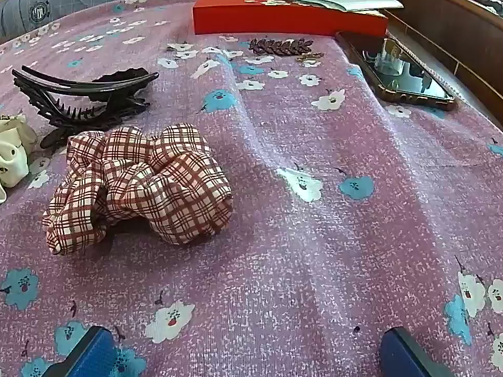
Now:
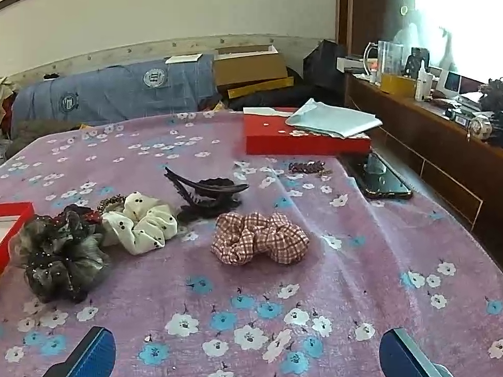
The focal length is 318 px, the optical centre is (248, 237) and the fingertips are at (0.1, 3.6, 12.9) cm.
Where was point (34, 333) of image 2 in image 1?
out of view
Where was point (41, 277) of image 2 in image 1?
out of view
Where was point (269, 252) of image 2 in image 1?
[140, 221]
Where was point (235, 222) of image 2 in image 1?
[84, 152]
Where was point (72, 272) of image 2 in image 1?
out of view
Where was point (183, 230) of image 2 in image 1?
[42, 166]
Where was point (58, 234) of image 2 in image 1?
out of view
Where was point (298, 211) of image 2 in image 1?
[243, 117]
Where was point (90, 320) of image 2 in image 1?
out of view
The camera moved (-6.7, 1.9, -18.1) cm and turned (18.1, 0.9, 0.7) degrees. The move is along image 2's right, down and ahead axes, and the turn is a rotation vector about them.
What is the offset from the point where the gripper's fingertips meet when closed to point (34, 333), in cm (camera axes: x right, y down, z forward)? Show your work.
In image 1: out of view, so can't triangulate
Estimated depth: about 22.8 cm
Right of the camera: about -19.1 cm
Down from the camera: about 8.6 cm
From the fingertips = (right, down, depth) - fingertips = (-19.1, 8.6, 22.8) - (0.1, 3.6, 12.9) = (-19.2, 5.0, 9.9) cm
Is that point where the fingertips would close? no
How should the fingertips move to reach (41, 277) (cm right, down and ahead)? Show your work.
In image 1: out of view, so can't triangulate
Estimated depth: about 23.9 cm
Right of the camera: about -18.5 cm
Down from the camera: about 3.6 cm
From the fingertips = (right, down, depth) - fingertips = (-18.5, 3.6, 23.9) - (0.1, 3.6, 12.9) = (-18.6, 0.0, 11.0) cm
Is that point where the fingertips would close? no
